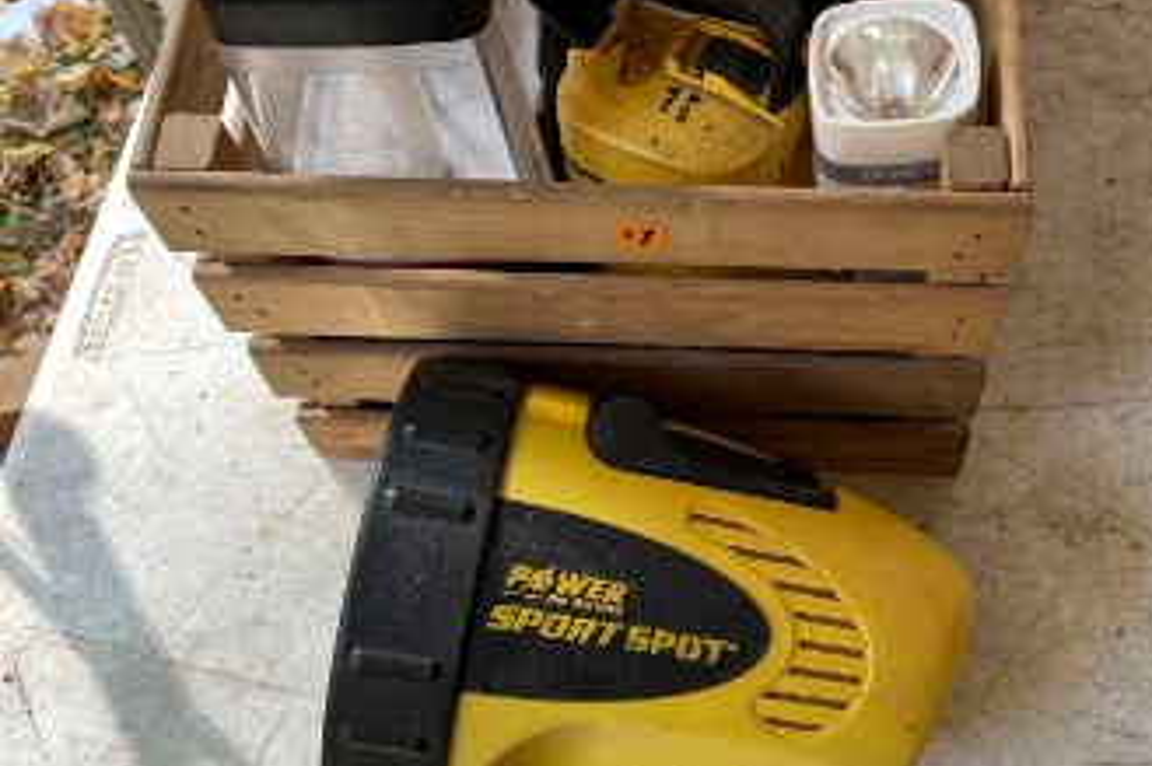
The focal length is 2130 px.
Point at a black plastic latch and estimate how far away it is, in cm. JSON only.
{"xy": [698, 456], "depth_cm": 73.4}
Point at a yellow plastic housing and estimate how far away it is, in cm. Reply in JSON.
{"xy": [723, 732], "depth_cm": 71.5}
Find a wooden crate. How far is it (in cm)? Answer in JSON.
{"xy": [621, 260], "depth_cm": 71.4}
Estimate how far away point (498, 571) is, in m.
0.70
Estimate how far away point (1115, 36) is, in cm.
95.0
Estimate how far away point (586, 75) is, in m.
0.75
